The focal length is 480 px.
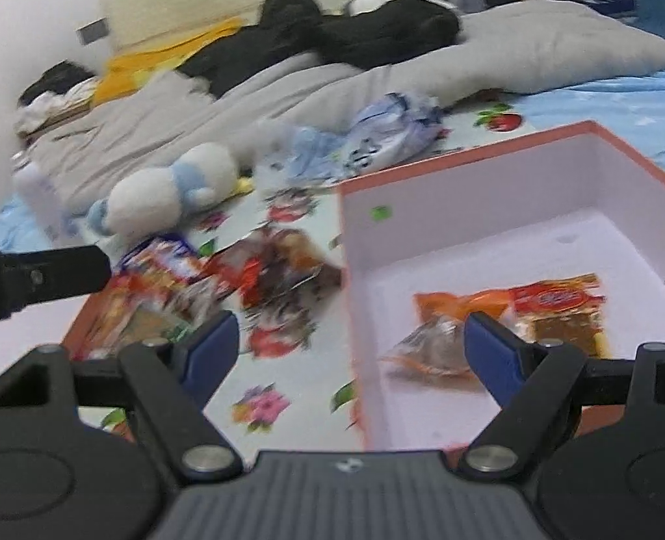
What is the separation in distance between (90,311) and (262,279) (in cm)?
27.3

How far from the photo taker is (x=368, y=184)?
512 mm

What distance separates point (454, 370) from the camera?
0.400 metres

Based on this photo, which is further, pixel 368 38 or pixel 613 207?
pixel 368 38

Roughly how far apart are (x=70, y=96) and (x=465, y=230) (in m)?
1.975

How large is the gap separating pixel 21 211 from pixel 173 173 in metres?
0.654

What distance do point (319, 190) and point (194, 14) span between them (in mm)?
1577

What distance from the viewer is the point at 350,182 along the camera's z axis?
50.9cm

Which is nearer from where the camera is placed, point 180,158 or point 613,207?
point 613,207

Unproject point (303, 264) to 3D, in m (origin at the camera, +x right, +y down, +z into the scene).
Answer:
(-0.031, -0.006, 0.523)

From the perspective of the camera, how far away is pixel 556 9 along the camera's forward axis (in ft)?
3.254

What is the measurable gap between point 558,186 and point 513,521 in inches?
21.29

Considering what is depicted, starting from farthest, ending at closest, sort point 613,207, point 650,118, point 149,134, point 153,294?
point 149,134
point 650,118
point 153,294
point 613,207

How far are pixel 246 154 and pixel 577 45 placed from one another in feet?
2.189

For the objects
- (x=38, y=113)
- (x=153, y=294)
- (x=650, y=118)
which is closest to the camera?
(x=153, y=294)

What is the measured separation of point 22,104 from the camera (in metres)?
1.778

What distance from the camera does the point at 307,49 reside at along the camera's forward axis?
1.017 meters

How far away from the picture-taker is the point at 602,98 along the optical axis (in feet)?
2.399

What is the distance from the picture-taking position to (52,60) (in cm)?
199.9

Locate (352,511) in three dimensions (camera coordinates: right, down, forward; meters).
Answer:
(0.002, 0.028, 0.051)

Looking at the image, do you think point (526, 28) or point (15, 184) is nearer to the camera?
point (15, 184)

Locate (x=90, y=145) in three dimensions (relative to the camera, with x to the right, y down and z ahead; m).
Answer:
(-0.619, -0.296, 1.087)

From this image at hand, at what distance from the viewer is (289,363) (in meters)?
0.486
